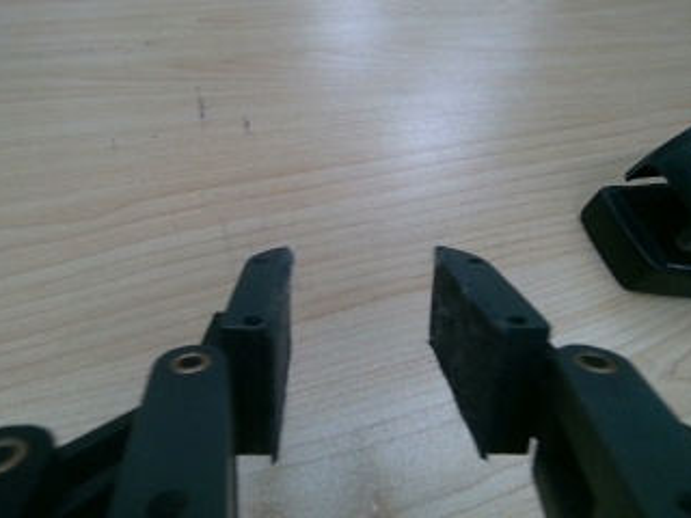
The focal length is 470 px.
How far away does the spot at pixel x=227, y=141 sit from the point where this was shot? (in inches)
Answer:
roughly 8.6 inches
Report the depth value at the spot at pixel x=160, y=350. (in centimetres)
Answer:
roughly 14.9 centimetres
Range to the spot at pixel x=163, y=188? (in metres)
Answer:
roughly 0.194 metres
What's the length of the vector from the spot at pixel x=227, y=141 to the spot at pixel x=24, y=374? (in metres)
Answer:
roughly 0.130 metres
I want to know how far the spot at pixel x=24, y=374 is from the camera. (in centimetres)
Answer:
roughly 13.8 centimetres
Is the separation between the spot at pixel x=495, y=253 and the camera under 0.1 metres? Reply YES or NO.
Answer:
NO
